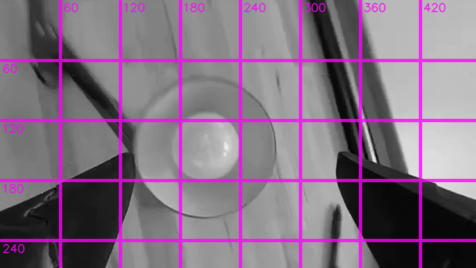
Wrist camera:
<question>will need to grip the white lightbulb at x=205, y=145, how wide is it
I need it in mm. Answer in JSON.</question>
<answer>{"estimate_mm": 57}</answer>
